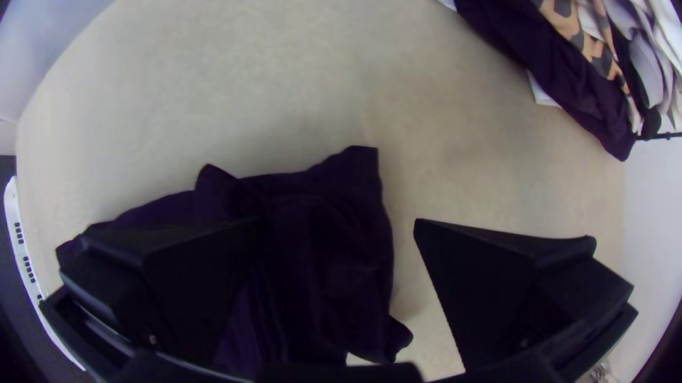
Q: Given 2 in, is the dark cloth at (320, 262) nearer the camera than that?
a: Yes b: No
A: b
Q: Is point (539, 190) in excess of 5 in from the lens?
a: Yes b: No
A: a
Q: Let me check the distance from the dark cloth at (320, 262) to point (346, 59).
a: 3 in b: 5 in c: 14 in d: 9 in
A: b
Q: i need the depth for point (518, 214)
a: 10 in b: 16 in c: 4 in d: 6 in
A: d
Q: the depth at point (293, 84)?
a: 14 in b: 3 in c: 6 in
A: c
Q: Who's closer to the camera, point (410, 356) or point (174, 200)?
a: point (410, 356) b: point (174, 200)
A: b
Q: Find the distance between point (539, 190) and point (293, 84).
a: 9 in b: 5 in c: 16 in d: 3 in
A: a
